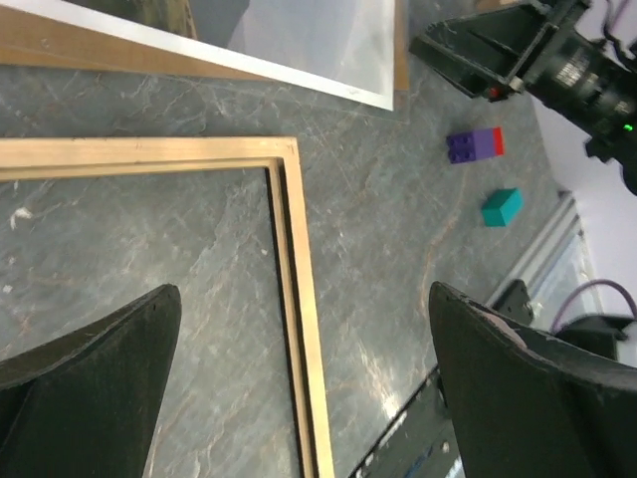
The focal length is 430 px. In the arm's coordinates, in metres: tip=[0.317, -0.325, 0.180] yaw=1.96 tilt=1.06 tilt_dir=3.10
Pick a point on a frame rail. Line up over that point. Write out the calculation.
Frame rail: pixel (306, 378)
Where the gripper would land: (156, 277)
Gap right in the image ≈ 0.115 m
Gap up in the image ≈ -0.085 m
Image right, in the arm's axes = (cos(yaw), sin(yaw)) = (cos(1.96), sin(1.96)) = (-0.379, 0.925)
Image up, in the arm's axes = (-sin(yaw), cos(yaw)) = (-0.925, -0.379)
Move = gap right × image right + gap up × image up = 0.115 × (-0.379, 0.925) + (-0.085) × (-0.925, -0.379) = (0.035, 0.139) m
Goal = tip + move = (0.317, -0.325) + (0.035, 0.139) = (0.352, -0.186) m
Length of the move = √(0.035² + 0.139²) = 0.143 m
Lined up before moving (within 0.02 m)? 0.143 ≥ 0.02, so no
